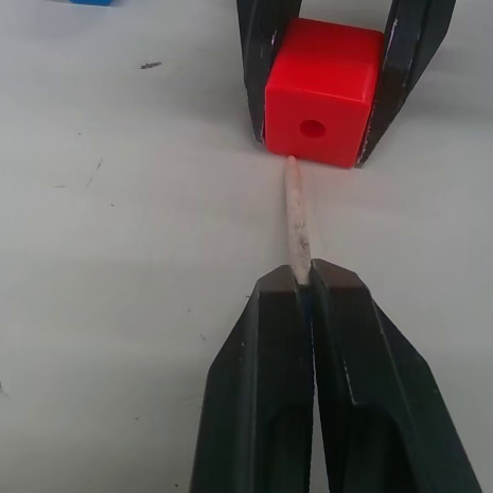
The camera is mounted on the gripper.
Input: The red block seen at [322, 80] width? Roughly is fine.
Output: ~28mm
Input: What distance is the red block seen at [322, 80] from the camera at? Roughly is fine.
Output: ~110mm
Input: What is the length of the red block seen at [322, 80] at its widest or tallest, whichever is longer? Roughly is fine.
Output: ~39mm
